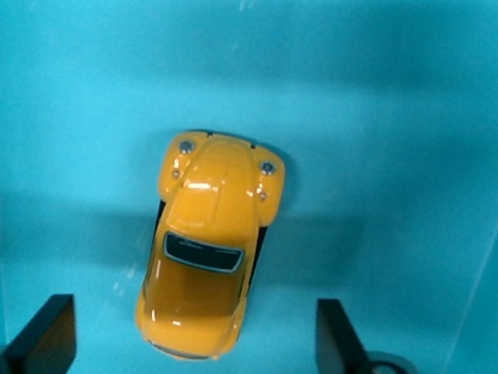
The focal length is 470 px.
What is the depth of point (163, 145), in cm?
20.5
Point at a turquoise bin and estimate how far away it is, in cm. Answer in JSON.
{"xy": [388, 21], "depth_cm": 17.4}
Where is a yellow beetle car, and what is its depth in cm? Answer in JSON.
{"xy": [220, 183], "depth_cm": 18.0}
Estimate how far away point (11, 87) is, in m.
0.20
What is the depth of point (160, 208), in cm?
20.1
